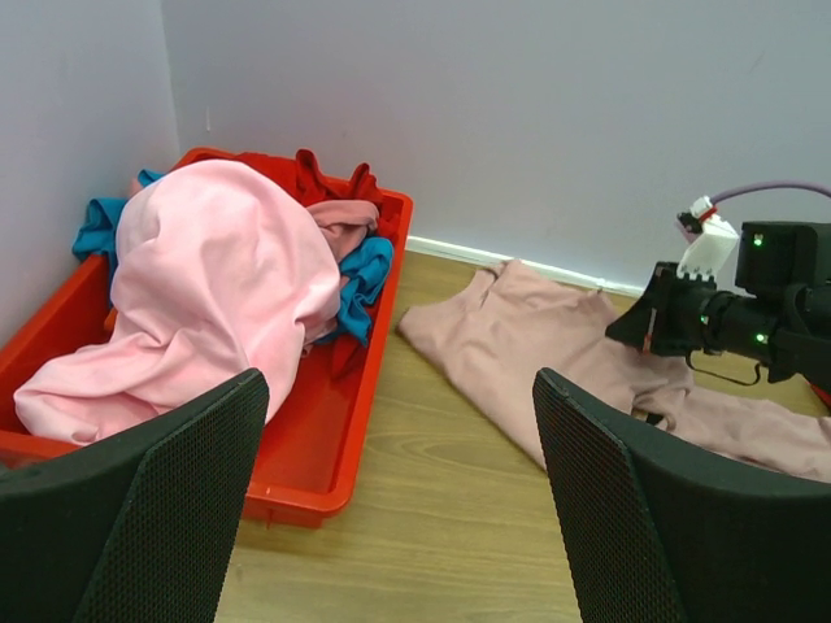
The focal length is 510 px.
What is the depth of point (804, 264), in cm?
40.7
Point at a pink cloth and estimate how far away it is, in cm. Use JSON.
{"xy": [226, 279], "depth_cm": 41.9}
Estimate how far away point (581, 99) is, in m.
0.594
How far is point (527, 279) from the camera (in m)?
0.694
